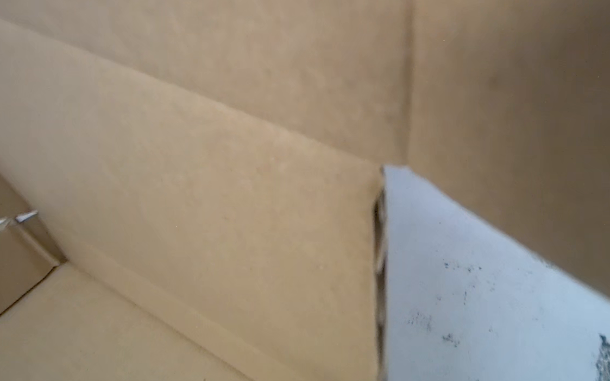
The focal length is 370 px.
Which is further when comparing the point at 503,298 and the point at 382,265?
the point at 503,298

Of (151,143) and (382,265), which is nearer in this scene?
(382,265)

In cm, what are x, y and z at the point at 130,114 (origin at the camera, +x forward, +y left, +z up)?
(10.0, 4.1, 1.7)

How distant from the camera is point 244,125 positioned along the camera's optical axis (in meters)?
0.075

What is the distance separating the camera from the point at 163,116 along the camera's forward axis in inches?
3.59

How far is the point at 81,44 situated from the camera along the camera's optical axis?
89 millimetres

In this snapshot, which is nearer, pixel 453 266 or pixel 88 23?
pixel 88 23

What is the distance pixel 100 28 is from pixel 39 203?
0.696 ft

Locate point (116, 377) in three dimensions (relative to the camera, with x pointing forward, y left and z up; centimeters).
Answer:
(25.6, 11.5, -11.1)

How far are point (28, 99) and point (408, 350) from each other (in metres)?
0.227

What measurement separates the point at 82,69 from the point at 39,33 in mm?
11

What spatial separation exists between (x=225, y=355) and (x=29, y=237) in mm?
163

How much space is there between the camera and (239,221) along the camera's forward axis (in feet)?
0.350

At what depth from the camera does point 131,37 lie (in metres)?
0.077

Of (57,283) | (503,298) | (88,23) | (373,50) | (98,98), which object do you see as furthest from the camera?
(57,283)

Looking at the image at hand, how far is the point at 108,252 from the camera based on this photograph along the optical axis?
0.243 m

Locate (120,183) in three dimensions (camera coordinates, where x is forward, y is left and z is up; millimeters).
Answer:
(144, 63, 2)

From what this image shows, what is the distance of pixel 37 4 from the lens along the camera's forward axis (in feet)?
0.288

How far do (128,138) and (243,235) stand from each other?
3.9 centimetres

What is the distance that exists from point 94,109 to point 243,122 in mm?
56

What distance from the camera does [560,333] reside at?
0.746ft

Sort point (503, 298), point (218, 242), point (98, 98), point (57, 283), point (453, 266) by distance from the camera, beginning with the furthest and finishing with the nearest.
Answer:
1. point (57, 283)
2. point (453, 266)
3. point (503, 298)
4. point (218, 242)
5. point (98, 98)

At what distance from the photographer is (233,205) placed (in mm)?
102
